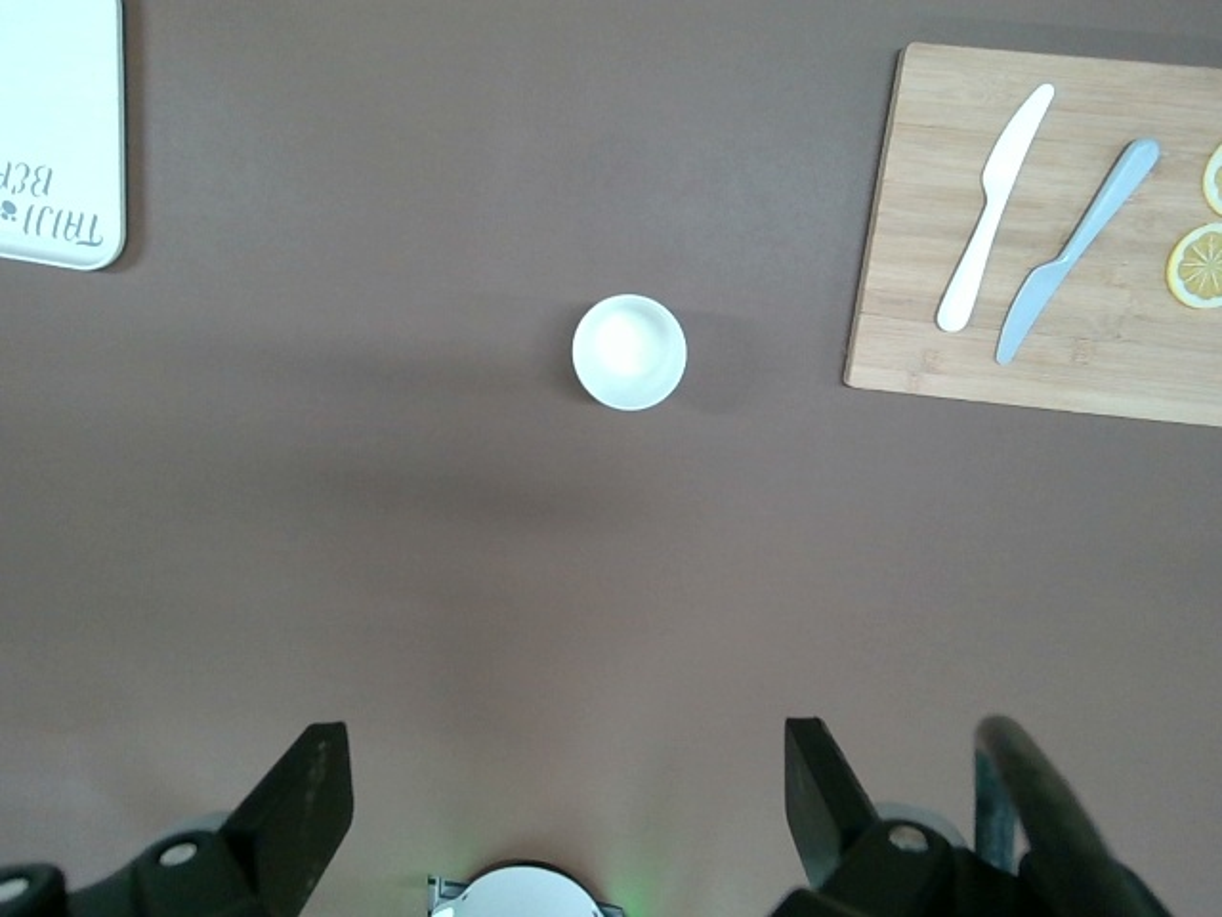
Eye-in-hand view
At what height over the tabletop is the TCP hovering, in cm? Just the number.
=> 43.1
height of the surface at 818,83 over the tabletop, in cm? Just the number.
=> 0.0
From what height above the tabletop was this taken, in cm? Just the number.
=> 57.5
